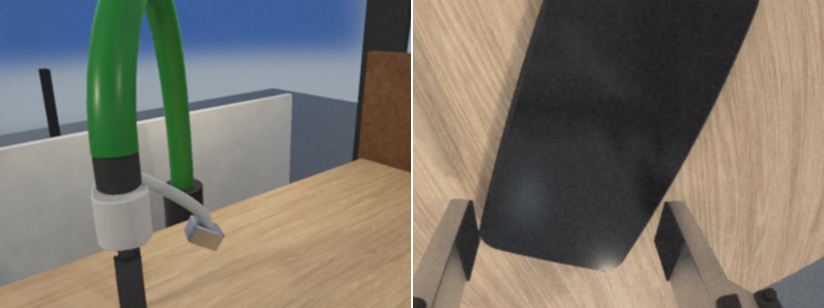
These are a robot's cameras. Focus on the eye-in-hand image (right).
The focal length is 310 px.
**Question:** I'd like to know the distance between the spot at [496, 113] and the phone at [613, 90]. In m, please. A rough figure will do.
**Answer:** 0.05 metres

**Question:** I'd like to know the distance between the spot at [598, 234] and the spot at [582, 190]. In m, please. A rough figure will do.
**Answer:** 0.03 metres

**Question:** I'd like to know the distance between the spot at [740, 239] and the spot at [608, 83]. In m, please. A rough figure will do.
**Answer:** 0.13 metres

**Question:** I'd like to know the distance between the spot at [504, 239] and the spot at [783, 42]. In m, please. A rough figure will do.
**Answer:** 0.15 metres

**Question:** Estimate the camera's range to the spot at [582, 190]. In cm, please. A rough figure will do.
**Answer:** 12 centimetres

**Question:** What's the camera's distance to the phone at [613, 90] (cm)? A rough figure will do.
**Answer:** 11 centimetres

